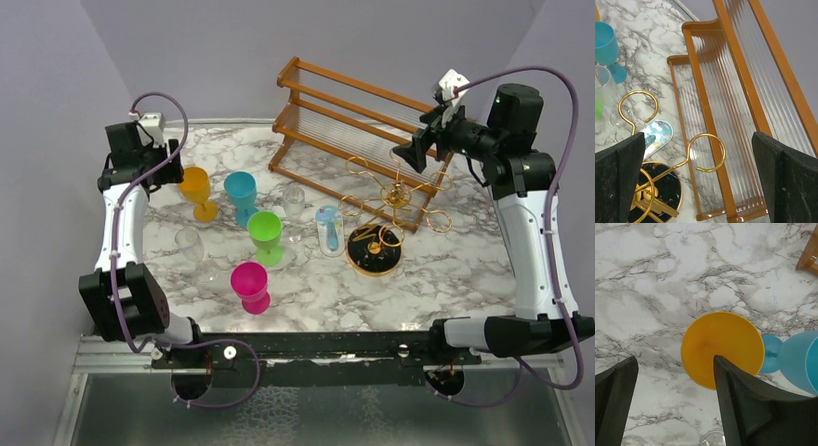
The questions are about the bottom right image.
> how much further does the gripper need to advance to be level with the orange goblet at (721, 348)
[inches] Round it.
Approx. 3 inches.
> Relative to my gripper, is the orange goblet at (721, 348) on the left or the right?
right
